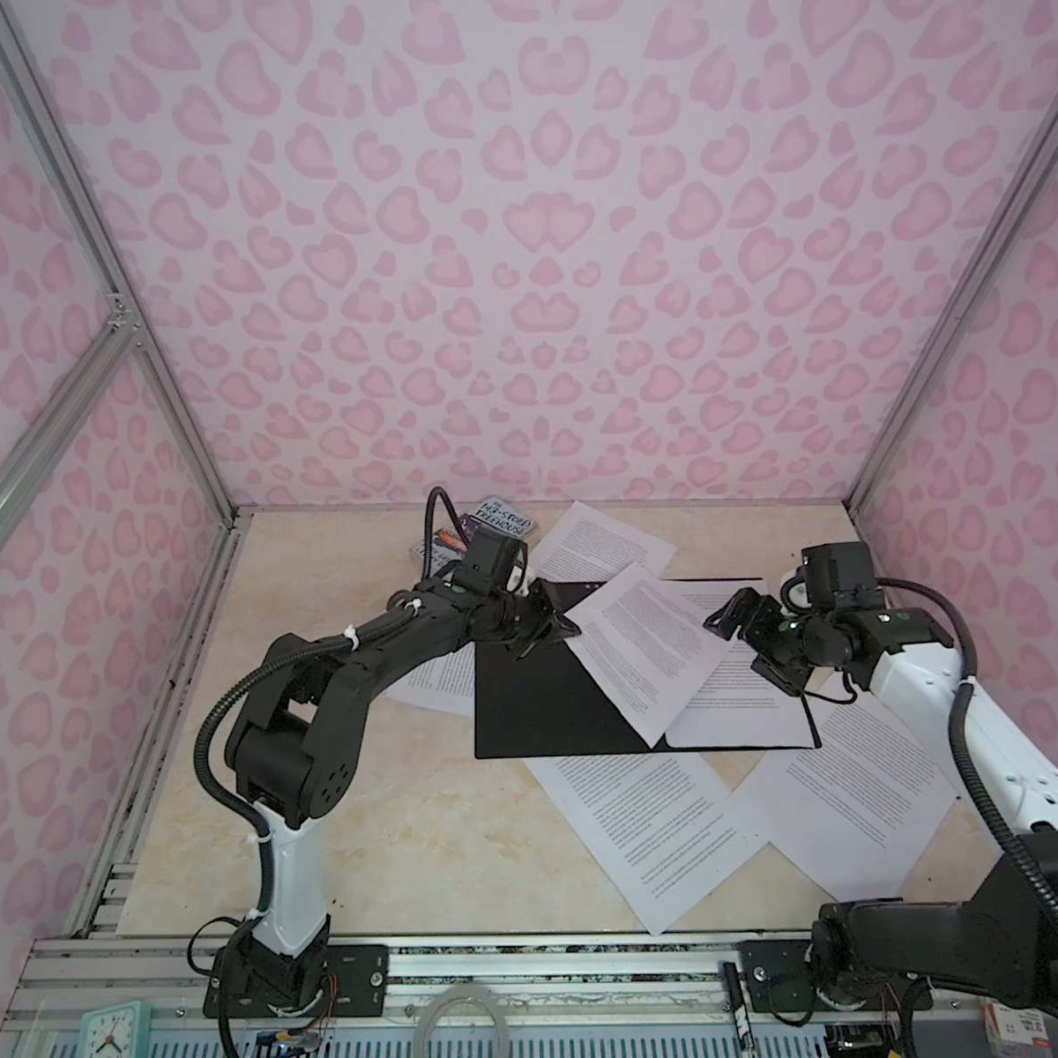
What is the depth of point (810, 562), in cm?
68.9
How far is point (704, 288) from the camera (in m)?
0.958
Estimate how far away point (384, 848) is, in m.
0.850
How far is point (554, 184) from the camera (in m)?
0.855
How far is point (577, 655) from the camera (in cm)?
88.8
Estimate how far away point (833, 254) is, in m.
0.922
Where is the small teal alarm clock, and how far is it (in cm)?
(124, 1030), 70.2 cm
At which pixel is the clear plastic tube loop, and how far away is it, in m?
(503, 1050), 0.701 m
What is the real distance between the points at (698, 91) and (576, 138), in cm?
15.0
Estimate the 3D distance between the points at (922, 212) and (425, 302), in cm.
68.3
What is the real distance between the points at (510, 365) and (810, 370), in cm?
48.6
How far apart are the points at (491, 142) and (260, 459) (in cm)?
65.0
